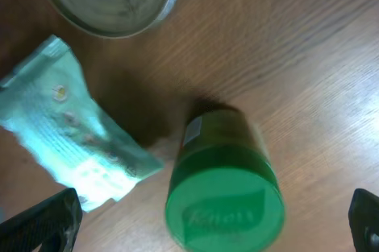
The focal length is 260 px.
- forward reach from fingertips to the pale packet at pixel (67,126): 7.7 cm.
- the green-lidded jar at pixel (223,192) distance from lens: 13.6 cm.
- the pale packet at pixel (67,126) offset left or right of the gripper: Left by 9.9 cm.
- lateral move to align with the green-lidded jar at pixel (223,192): Right by 0.3 cm.
